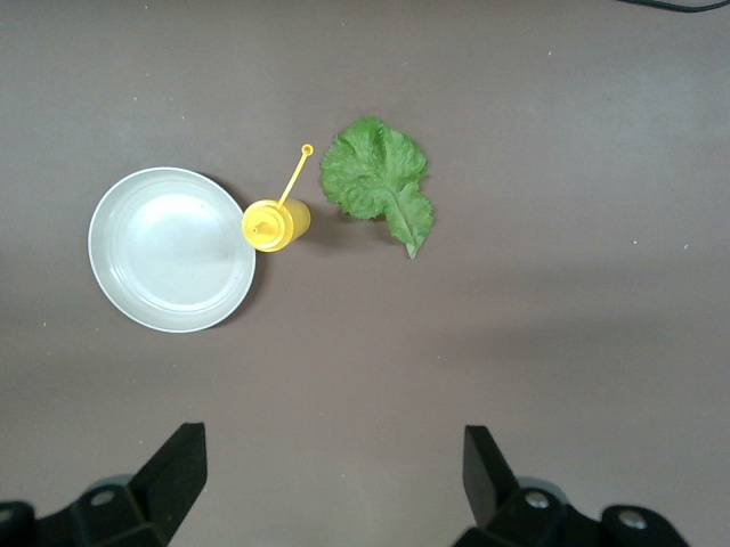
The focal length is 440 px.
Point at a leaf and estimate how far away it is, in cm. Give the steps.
Location: (373, 164)
Opposite edges: (333, 144), (431, 212)
Span in pixels = sqrt((431 - 333)**2 + (212 - 144)**2) = 119 px
Physical span ~ 14.1 cm
Distance from the camera = focal length * physical span / span in pixels = 440 * 14.1 / 119 = 52.1 cm
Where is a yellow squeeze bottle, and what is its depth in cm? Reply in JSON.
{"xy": [272, 225], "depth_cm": 39.5}
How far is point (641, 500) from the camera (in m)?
0.61
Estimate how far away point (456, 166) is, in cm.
52.9
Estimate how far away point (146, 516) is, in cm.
11.1
